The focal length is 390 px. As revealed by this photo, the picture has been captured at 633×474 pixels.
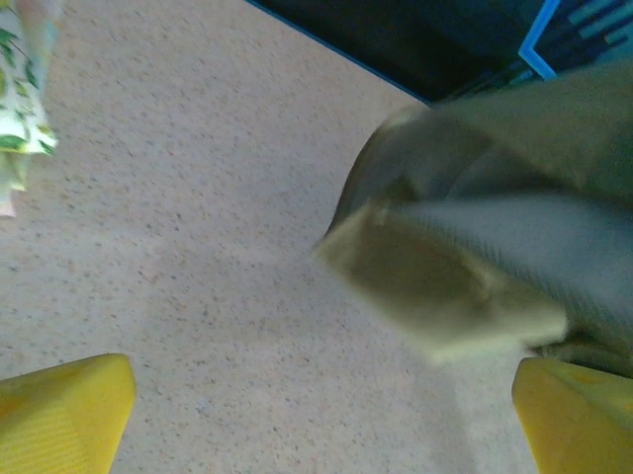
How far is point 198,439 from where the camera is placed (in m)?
0.29

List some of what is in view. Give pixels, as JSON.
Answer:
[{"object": "khaki skirt", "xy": [445, 286]}]

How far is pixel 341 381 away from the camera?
0.39 m

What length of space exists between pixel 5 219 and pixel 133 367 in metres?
0.13

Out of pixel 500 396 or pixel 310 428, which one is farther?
pixel 500 396

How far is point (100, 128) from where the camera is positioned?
0.30 meters

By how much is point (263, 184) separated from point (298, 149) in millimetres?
70

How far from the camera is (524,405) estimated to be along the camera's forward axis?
0.09 m

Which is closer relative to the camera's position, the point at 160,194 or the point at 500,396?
the point at 160,194

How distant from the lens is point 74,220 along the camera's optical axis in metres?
0.27

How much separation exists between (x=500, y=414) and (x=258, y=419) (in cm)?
41.2

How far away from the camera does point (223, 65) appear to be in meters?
0.39

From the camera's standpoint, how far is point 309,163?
1.419 ft

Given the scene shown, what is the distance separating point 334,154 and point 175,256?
235 millimetres

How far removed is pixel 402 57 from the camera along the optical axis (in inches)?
22.30

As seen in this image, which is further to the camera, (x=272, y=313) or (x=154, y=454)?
(x=272, y=313)

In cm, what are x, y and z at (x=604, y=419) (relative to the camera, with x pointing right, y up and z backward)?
(4.9, -3.1, -6.5)

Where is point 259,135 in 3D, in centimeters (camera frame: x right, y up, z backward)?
(-5.9, 10.4, -39.7)
